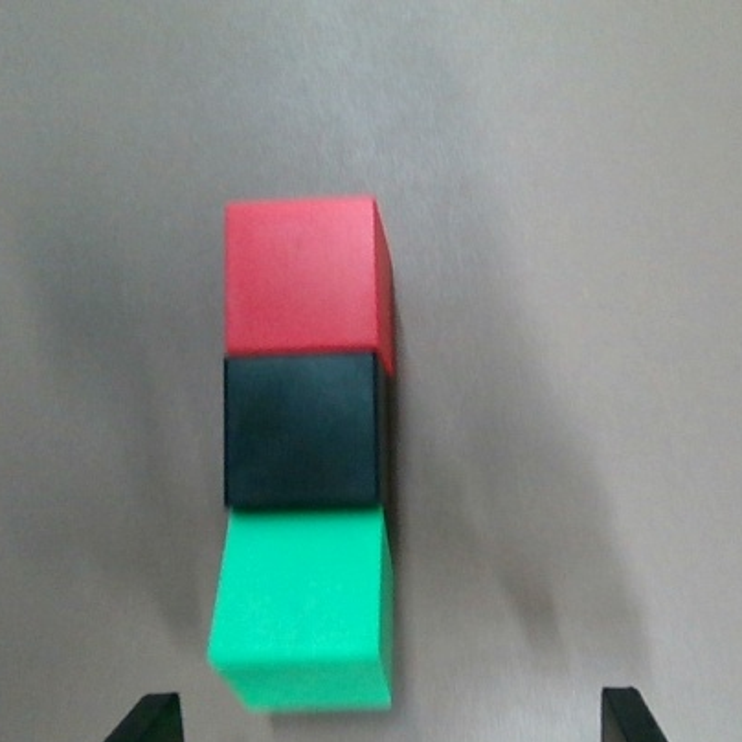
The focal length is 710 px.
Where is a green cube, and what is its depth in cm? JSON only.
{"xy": [302, 632], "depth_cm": 14.1}
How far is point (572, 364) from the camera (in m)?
0.191
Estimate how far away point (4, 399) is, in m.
0.193
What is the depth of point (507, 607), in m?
0.186
